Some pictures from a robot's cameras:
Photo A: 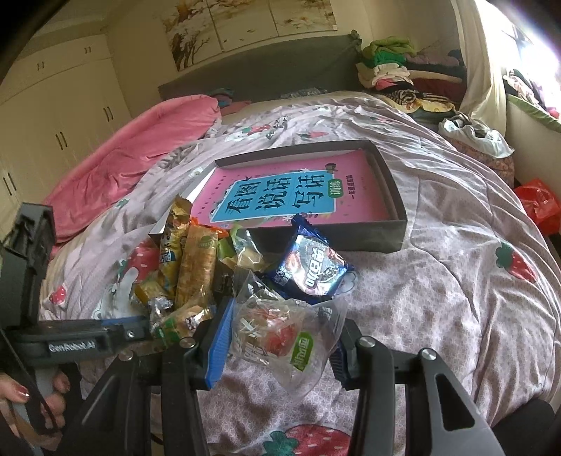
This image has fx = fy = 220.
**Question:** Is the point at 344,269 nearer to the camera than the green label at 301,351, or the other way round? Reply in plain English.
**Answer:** The green label at 301,351 is closest.

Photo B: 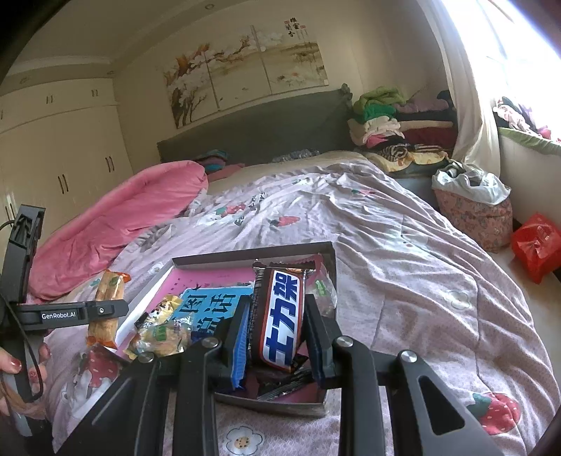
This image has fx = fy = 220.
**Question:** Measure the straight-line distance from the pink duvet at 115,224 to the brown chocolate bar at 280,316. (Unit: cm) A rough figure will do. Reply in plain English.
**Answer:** 82 cm or so.

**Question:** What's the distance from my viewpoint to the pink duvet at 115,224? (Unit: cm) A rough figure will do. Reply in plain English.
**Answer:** It's about 63 cm away.

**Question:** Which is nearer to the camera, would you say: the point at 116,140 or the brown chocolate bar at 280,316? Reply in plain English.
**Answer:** Pretty sure it's the brown chocolate bar at 280,316.

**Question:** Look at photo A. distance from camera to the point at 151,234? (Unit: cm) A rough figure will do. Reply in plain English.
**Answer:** Roughly 25 cm.

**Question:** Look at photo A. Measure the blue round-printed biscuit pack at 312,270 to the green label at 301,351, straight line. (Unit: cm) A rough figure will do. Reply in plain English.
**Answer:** Approximately 7 cm.

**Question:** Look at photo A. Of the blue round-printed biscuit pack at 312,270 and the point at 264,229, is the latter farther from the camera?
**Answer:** Yes

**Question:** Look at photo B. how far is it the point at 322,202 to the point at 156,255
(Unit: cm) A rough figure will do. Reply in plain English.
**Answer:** I get 44 cm.

